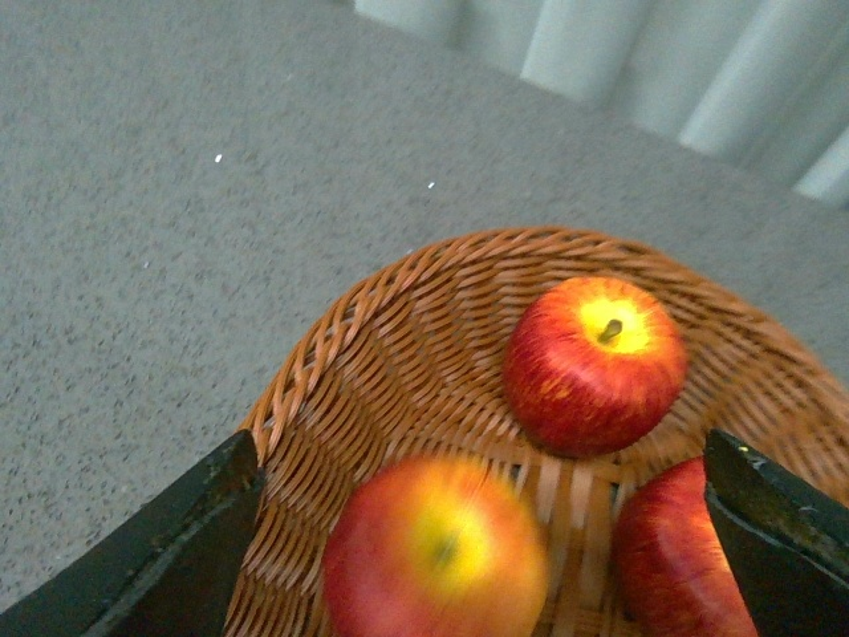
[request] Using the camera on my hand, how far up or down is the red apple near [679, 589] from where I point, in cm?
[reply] Down: 8.3 centimetres.
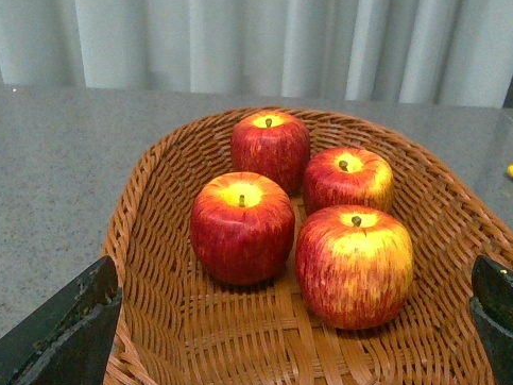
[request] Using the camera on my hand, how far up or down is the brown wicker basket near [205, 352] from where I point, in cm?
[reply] Down: 13.8 centimetres.
